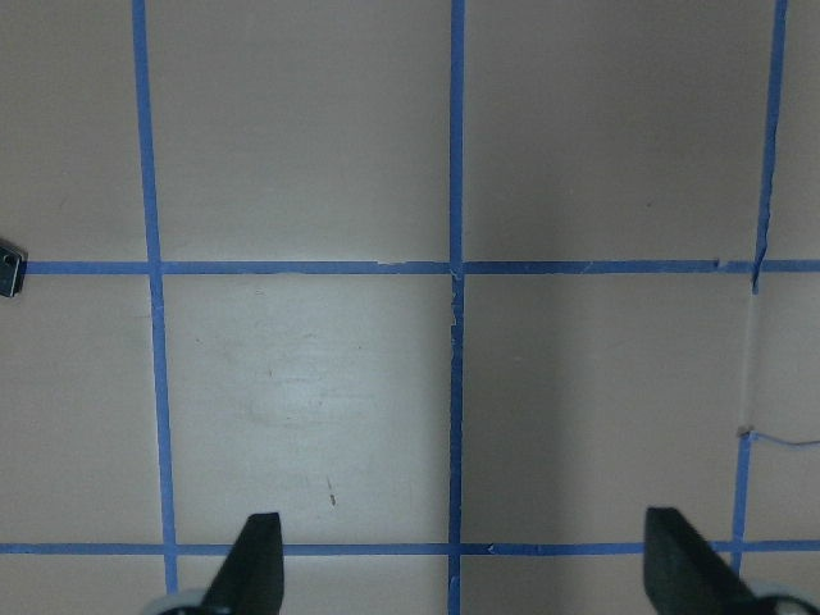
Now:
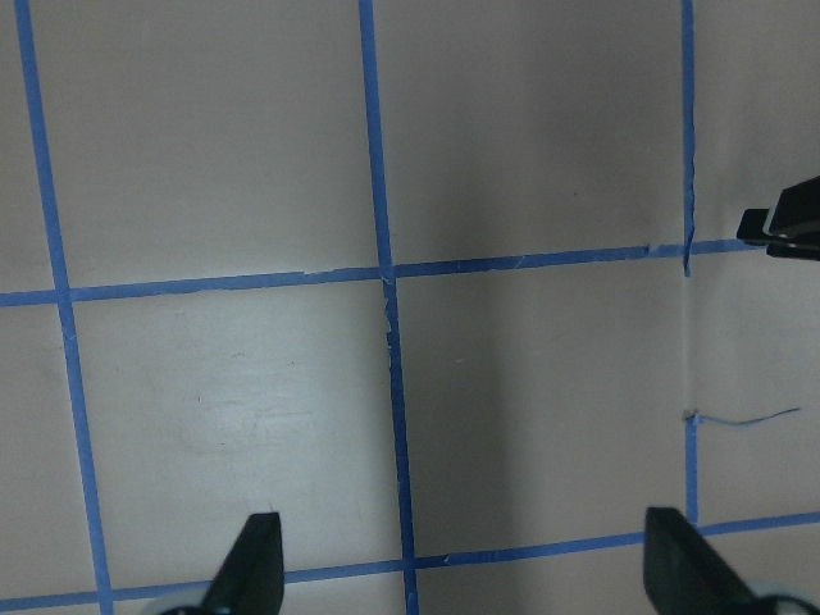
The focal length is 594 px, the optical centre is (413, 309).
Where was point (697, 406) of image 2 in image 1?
[753, 424]
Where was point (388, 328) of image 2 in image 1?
[454, 322]
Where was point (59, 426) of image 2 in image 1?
[142, 388]
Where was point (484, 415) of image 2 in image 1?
[540, 414]
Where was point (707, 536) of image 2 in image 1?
[750, 551]
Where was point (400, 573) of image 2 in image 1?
[445, 556]
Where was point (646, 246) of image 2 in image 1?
[715, 261]
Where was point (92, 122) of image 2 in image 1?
[193, 107]
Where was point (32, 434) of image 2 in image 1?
[117, 394]
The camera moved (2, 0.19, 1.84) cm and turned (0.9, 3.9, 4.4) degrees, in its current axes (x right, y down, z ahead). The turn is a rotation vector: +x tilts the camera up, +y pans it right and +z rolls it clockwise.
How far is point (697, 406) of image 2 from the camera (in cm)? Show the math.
Match in image 1: (753, 424)
Lens distortion: small
With the camera's turn undone = (753, 424) rotated by (-0.9, -3.9, -4.4) degrees = (710, 405)
Shift in x = 710 − 697 = 13 px
Pixels from centre = 710 − 413 = 297 px
Depth = (focal length × move right − pixels from centre × move ahead) ÷ shift = (594 × 2 − 297 × 1.84) ÷ 13 = (1188 − 546.48) ÷ 13 = 641.52 ÷ 13 = 49.3 cm
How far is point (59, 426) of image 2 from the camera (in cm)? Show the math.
Match in image 1: (142, 388)
Lens distortion: small
With the camera's turn undone = (142, 388) rotated by (-0.9, -3.9, -4.4) degrees = (98, 423)
Shift in x = 98 − 59 = 39 px
Pixels from centre = 98 − 413 = -315 px
Depth = (focal length × move right − pixels from centre × move ahead) ÷ shift = (594 × 2 − (-315) × 1.84) ÷ 39 = (1188 − (-579.6)) ÷ 39 = 1767.6 ÷ 39 = 45.3 cm
